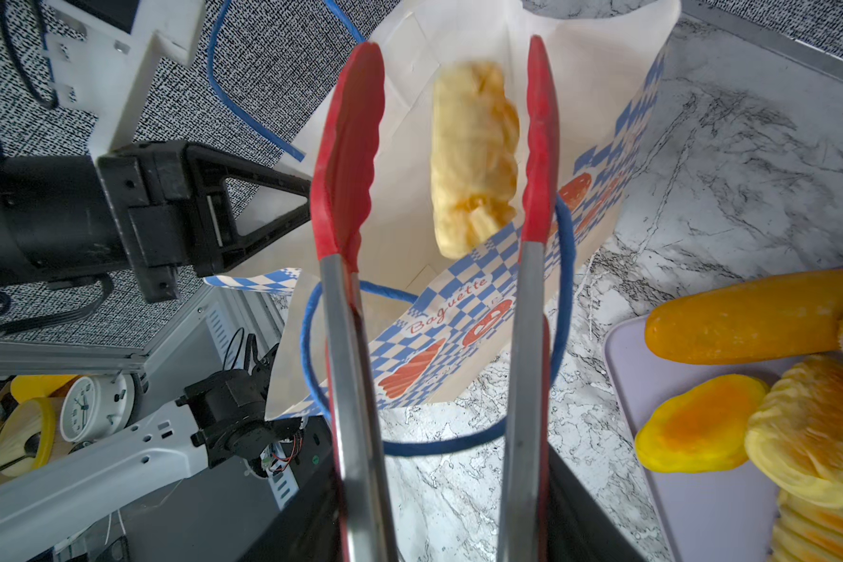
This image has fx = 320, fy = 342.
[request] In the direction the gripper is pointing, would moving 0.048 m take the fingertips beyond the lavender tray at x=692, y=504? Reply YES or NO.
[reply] NO
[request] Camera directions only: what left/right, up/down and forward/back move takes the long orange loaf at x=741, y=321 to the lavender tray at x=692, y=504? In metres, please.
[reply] 0.026 m to the left, 0.166 m down, 0.022 m forward
